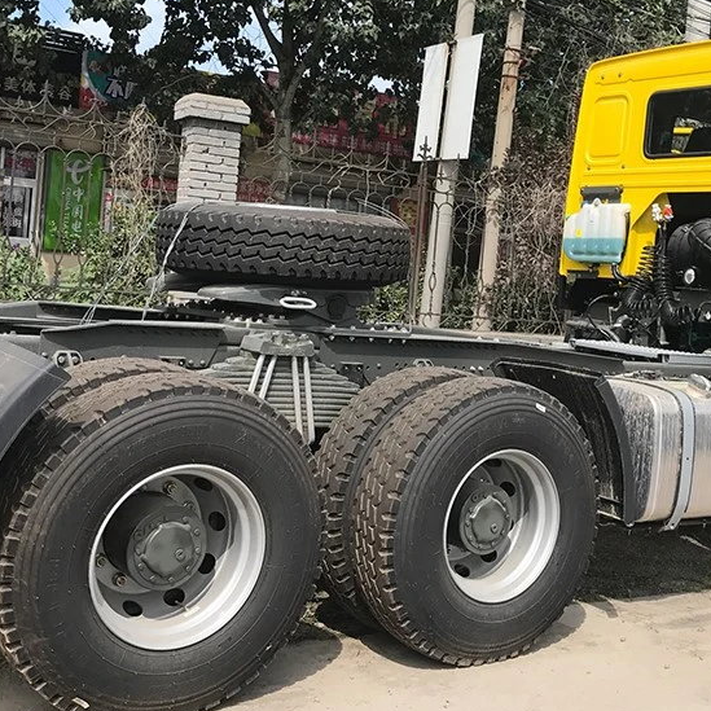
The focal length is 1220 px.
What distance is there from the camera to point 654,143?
7272mm

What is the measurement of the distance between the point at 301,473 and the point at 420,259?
9.15 m

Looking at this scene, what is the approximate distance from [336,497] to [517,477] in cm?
80

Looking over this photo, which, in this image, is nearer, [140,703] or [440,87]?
[140,703]

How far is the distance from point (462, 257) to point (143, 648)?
565 inches

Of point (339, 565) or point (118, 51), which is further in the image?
point (118, 51)

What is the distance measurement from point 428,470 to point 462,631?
0.65 meters

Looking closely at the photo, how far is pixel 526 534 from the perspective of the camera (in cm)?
490

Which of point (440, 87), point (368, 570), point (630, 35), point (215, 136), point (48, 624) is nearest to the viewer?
point (48, 624)

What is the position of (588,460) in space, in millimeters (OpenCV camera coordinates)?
(957, 431, 4952)

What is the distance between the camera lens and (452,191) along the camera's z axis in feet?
43.8

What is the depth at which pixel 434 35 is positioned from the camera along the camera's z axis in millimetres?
18035

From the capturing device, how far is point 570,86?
59.8ft

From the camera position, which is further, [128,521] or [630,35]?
[630,35]

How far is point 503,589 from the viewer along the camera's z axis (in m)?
4.75

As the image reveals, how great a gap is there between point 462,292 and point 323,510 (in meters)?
10.7

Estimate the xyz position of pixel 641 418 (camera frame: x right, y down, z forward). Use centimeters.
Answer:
(124, 28, 524)

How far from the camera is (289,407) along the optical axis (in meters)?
4.79

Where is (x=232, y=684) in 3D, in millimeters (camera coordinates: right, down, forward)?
(-409, 1096, 4048)

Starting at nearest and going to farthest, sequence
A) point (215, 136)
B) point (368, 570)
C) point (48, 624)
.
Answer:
point (48, 624) < point (368, 570) < point (215, 136)

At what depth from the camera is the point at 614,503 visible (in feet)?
17.3

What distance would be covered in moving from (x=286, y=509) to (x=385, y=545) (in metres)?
0.45

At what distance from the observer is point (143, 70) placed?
62.8 feet
